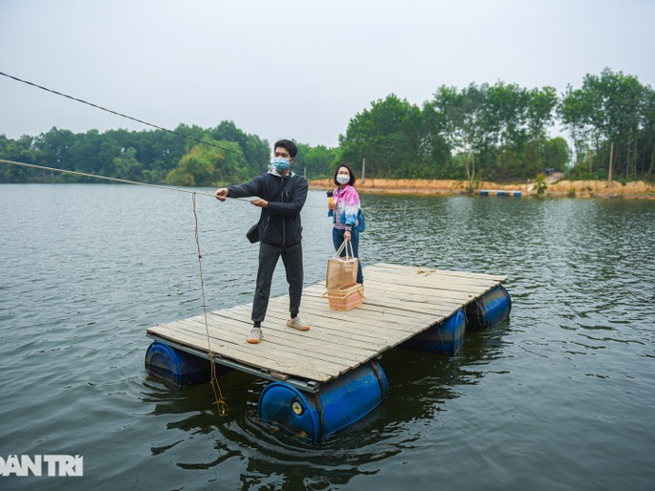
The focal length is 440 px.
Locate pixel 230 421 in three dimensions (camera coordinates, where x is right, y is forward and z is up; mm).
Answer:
(-1361, 6331, -2494)

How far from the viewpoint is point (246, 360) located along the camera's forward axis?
6.18 metres

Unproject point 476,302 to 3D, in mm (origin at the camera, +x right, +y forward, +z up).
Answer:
(3542, 10440, -1351)

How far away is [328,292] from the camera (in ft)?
28.7

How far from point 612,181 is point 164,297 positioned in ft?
252

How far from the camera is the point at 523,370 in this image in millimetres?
8131

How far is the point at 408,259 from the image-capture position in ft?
63.1

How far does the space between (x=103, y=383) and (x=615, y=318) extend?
11.4 metres

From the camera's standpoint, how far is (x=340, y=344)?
6.88m

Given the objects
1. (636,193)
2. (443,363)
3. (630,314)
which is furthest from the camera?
(636,193)

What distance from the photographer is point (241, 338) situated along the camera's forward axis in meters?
7.12

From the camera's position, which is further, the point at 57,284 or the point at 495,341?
the point at 57,284

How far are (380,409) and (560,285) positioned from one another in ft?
34.0

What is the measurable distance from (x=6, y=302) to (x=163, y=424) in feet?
27.5

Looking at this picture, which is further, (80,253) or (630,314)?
(80,253)

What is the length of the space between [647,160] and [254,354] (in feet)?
288

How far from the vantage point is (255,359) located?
6230 millimetres

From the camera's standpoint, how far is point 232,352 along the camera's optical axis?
255 inches

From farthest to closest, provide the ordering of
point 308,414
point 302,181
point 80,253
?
point 80,253 > point 302,181 > point 308,414

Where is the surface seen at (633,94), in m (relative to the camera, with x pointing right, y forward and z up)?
(51.33, 72.97, 25.41)

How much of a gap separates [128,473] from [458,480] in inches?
149

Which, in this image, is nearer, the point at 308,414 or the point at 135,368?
the point at 308,414

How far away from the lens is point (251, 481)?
5018 millimetres
